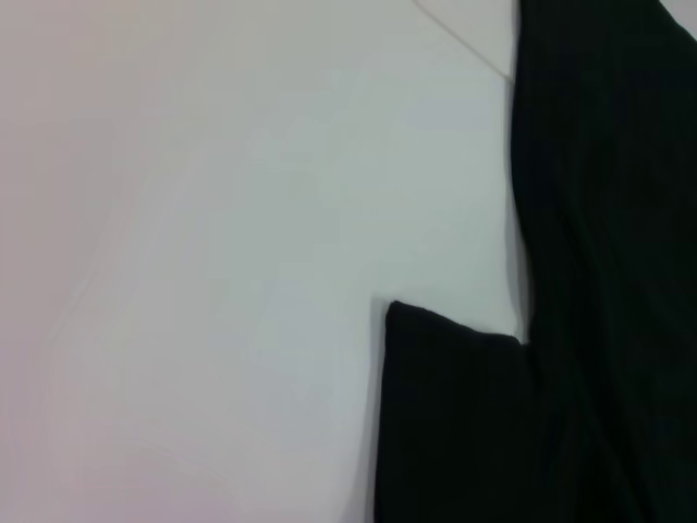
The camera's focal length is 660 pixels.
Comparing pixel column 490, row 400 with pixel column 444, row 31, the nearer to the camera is pixel column 490, row 400.
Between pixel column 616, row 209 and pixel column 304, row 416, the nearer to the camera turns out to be pixel column 304, row 416.
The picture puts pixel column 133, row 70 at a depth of 0.225 m.
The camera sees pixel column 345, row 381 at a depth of 0.224 m.
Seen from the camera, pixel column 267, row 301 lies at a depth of 0.219 m.
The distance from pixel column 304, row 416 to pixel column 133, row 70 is 0.128 m.
